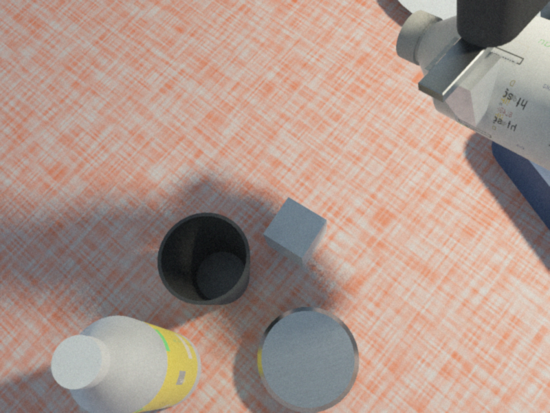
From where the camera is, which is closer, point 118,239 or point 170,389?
point 170,389

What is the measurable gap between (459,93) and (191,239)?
281 millimetres

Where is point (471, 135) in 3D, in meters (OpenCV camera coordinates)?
(0.195, -0.070, 0.521)

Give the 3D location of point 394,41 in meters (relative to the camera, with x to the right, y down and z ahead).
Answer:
(0.128, -0.176, 0.563)

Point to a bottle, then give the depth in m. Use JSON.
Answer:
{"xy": [126, 366], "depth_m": 0.329}

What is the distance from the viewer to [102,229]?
52.3 cm

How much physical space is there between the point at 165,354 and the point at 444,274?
0.261 metres

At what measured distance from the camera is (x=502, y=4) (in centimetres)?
20.8

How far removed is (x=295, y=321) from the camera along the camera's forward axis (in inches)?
17.49

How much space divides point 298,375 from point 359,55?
334mm

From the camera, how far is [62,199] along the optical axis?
53.7cm

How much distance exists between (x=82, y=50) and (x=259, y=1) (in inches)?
8.18

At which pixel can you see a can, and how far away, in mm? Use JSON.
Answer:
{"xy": [308, 359], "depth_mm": 434}

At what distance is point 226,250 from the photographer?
1.626 ft

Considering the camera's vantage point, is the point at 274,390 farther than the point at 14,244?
No

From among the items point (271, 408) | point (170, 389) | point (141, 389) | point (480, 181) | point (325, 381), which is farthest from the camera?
point (480, 181)

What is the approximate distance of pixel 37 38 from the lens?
604mm

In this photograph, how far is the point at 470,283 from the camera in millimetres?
476

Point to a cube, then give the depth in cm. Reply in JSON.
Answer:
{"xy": [295, 232], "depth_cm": 46.3}

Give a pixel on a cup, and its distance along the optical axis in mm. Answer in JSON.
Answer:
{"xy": [205, 260], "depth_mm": 500}

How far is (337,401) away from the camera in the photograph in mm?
424
